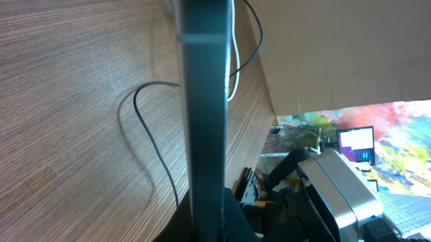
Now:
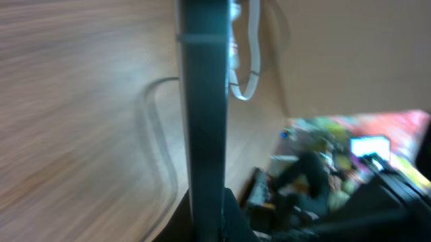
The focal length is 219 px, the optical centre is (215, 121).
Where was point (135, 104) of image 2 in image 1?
[115, 113]
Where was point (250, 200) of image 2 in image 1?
[243, 200]
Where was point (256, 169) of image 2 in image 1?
[246, 169]
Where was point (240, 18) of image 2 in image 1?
hidden
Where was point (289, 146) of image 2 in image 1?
[279, 142]
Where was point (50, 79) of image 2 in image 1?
[20, 93]
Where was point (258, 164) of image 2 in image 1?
[247, 164]
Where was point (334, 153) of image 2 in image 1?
[322, 146]
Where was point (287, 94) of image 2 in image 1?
[273, 92]
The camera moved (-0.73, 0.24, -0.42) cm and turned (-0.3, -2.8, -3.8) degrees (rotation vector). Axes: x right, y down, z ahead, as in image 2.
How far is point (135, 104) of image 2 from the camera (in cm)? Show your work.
Match in image 1: (115, 113)
Lens distortion: small
Without the rotation = (115, 113) rotated by (0.3, 2.8, 3.8) degrees = (128, 106)
Shift in x = 128 − 135 = -7 px, too small to triangulate
Estimated depth ≈ 31.1 cm
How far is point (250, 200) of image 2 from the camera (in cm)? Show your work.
Match in image 1: (243, 200)
Lens distortion: small
Without the rotation = (243, 200) rotated by (0.3, 2.8, 3.8) degrees = (249, 201)
Shift in x = 249 − 250 = -1 px, too small to triangulate
Estimated depth ≈ 56.3 cm
